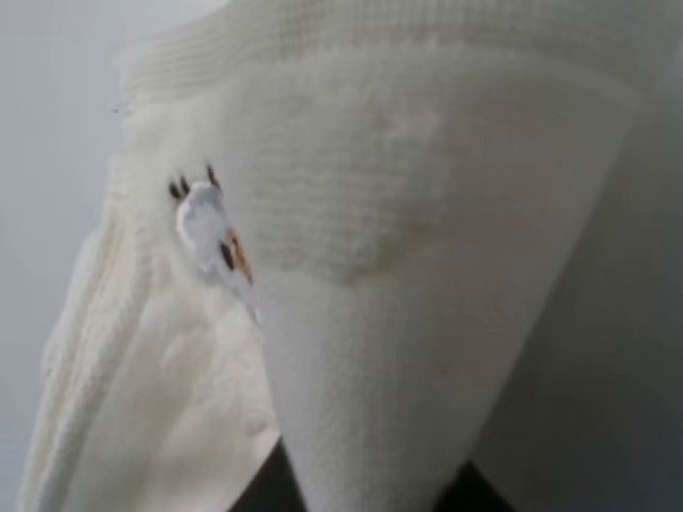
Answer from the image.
camera to point column 565, row 440 distance pls
(Unit: millimeters) Just the number.
118
Checking: how far is point column 529, row 421 from my camera right now? (Unit: millimeters) Just the number.
123
In this picture, how far from the camera is point column 585, row 293? (Unit: millimeters) Just the number.
115
